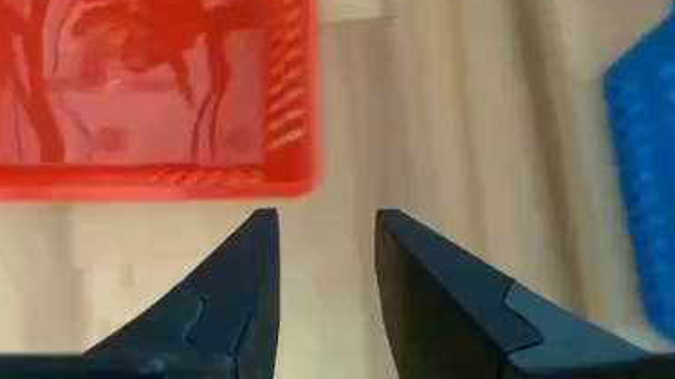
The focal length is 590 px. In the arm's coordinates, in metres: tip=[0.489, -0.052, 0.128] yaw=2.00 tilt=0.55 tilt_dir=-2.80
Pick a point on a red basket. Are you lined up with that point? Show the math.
Red basket: at (67, 36)
Spot straight below the gripper: (291, 236)
Gap right in the picture: about -0.090 m
Gap up in the picture: about 0.079 m
Picture right, in the arm's axes = (cos(yaw), sin(yaw)) = (cos(2.00), sin(2.00)) = (-0.416, 0.909)
Picture up, in the arm's axes = (-sin(yaw), cos(yaw)) = (-0.909, -0.416)
Move = gap right * picture right + gap up * picture up = -0.090 * (-0.416, 0.909) + 0.079 * (-0.909, -0.416) = (-0.034, -0.115) m
Target = tip + move = (0.489, -0.052) + (-0.034, -0.115) = (0.455, -0.167) m
Length of the move = sqrt((-0.034)^2 + (-0.115)^2) = 0.120 m
Lined up (within 0.02 m)? 0.120 >= 0.02, so no
